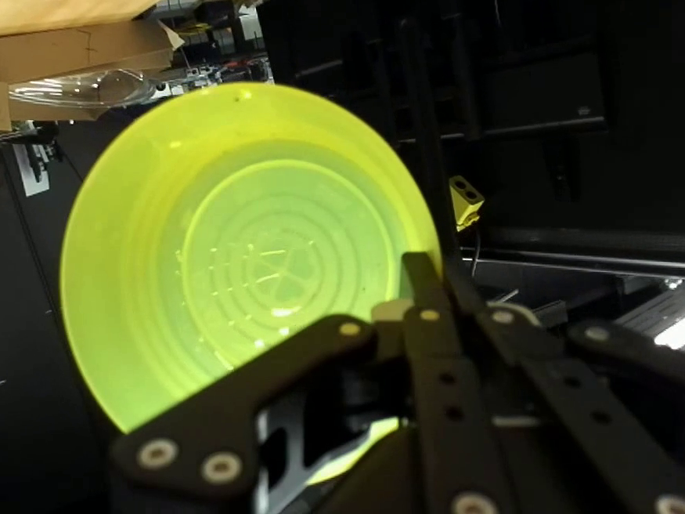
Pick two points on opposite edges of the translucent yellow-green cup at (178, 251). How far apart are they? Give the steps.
Physical size ≈ 11.8 cm
Endpoints: (61, 305), (394, 152)
Size in pixels = √((394 − 61)² + (305 − 152)²) = 366 px
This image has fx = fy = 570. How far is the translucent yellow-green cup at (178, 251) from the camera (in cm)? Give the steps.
Distance = focal length × physical size ÷ size in pixels = 570 × 11.8 ÷ 366 = 18.4 cm
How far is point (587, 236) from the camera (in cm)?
132.3
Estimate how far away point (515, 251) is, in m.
1.515
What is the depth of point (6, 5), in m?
0.672
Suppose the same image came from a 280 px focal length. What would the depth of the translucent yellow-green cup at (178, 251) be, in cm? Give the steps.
Distance = focal length × physical size ÷ size in pixels = 280 × 11.8 ÷ 366 = 9.0 cm
